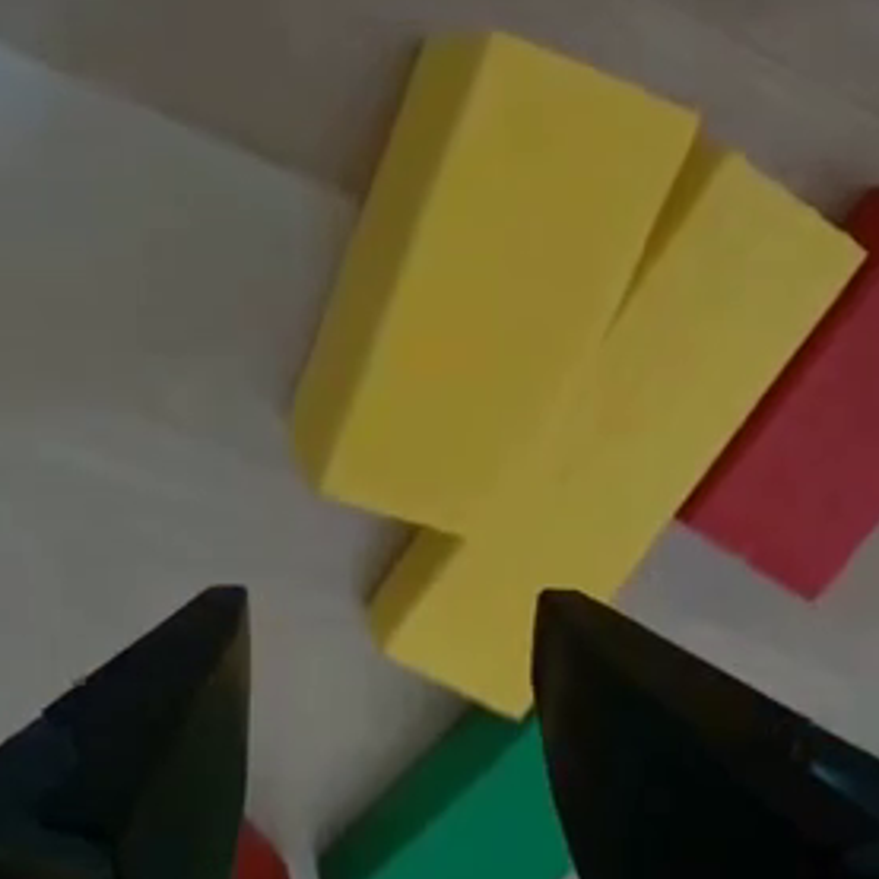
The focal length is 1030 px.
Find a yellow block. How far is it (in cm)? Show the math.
Position in the image: (537, 147)
Opposite edges: (391, 511), (571, 60)
Size in the image = √((571 - 391)² + (511 - 60)²) = 486 px
Actual size ≈ 5.9 cm
Distance from the camera = focal length × actual size / size in the image = 1030 × 5.9 / 486 = 12.5 cm
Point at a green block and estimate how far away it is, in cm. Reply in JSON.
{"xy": [449, 858], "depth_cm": 17.5}
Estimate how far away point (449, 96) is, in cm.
12.4
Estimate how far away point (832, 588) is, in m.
0.182
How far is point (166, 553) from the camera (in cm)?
16.4
